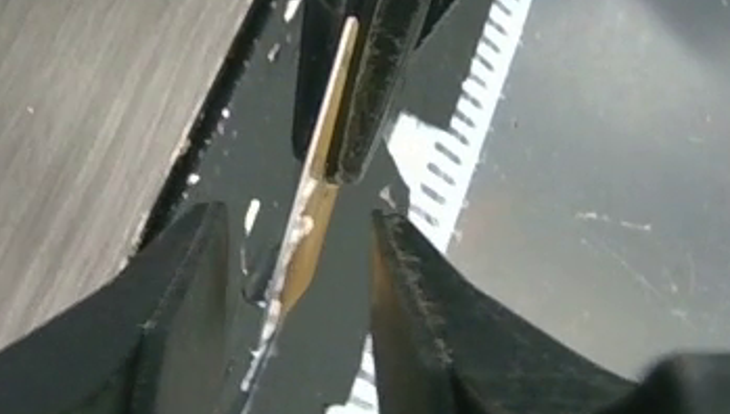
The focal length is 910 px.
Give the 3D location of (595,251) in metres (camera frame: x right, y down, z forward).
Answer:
(0.119, 0.022, 0.485)

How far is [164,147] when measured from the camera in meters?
0.348

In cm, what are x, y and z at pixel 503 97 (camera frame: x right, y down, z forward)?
(6.8, -5.6, 45.4)

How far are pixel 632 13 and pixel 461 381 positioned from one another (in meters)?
0.483

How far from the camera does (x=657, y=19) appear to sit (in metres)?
0.532

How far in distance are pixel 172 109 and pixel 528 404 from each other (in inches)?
12.74

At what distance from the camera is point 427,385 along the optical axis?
0.075 m

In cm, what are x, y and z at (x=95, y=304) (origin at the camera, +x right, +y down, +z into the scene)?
(-2.9, 1.0, 9.6)

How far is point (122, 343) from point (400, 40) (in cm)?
8.0

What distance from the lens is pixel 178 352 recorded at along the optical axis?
9.1 centimetres

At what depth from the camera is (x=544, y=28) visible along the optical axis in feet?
1.559

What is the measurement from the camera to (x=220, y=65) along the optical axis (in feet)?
1.201

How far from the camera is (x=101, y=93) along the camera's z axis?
33.4 cm

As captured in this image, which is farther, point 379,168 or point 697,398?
point 379,168

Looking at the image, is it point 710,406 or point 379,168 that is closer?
point 710,406

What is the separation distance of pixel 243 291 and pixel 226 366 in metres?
0.029

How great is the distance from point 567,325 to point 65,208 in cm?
26.1

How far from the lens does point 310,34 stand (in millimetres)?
153

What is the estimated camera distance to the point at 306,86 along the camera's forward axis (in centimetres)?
16.0
